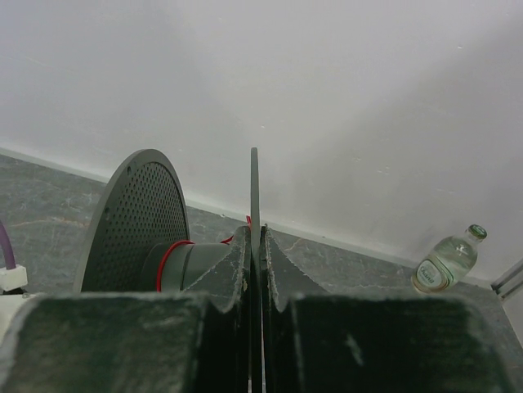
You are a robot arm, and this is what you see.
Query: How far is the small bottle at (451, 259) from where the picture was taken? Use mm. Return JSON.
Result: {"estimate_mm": 542}
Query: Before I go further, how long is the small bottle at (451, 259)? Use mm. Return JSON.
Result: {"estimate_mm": 161}
